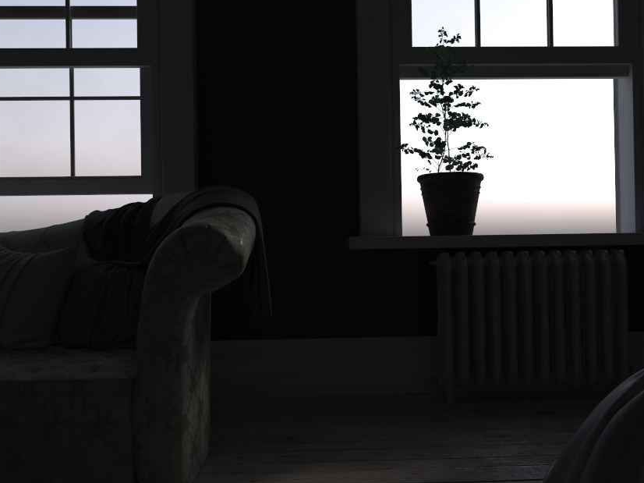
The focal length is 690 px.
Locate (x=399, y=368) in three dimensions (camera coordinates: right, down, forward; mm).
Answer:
(454, 743, 4028)

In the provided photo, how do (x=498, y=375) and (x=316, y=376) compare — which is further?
(x=316, y=376)

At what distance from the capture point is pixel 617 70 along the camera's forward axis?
404 cm

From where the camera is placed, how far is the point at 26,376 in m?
2.40

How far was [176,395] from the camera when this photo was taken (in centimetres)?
236

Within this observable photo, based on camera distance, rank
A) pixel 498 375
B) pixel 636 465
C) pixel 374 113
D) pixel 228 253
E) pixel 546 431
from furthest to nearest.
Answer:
pixel 374 113, pixel 498 375, pixel 546 431, pixel 228 253, pixel 636 465

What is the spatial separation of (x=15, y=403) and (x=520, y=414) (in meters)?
2.34

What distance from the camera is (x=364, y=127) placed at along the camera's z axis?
3.92 meters

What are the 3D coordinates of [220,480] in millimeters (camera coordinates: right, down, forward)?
(-375, 881, 2561)

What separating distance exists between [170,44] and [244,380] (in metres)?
1.95

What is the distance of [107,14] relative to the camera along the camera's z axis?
395cm

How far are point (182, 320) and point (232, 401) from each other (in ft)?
5.44

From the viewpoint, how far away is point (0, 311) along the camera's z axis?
2894 millimetres

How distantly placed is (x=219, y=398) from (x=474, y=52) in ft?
8.10

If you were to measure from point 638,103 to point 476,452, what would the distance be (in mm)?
2363

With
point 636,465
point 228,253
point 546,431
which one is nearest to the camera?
point 636,465

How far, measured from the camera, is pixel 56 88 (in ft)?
13.1

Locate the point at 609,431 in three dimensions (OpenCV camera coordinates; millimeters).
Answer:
(614, 407, 1463)

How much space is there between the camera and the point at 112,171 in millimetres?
3995

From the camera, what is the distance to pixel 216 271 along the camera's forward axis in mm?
2356

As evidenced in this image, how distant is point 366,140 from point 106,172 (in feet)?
4.94

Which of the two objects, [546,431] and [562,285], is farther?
[562,285]

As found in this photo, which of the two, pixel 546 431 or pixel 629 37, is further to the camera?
pixel 629 37
